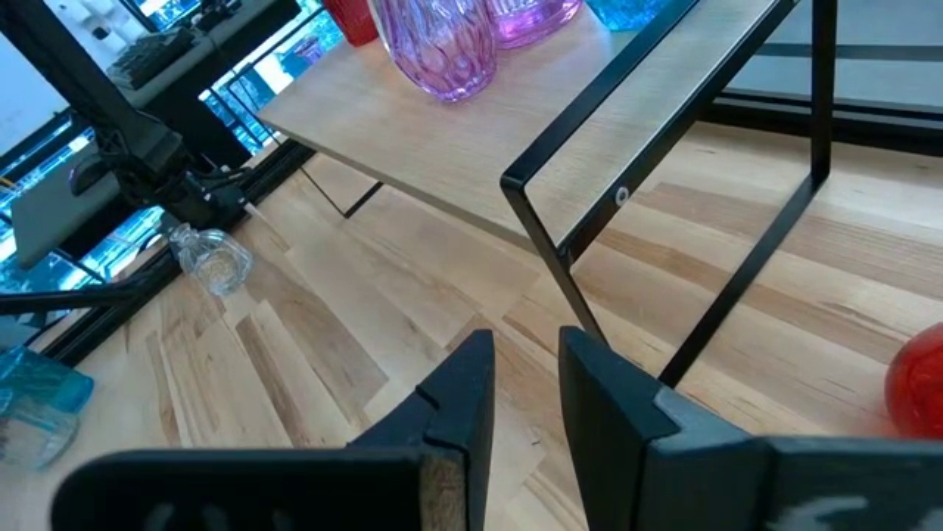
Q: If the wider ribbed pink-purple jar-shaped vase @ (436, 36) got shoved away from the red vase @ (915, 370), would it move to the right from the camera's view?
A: no
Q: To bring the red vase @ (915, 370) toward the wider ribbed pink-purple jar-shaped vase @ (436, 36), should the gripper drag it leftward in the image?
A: yes
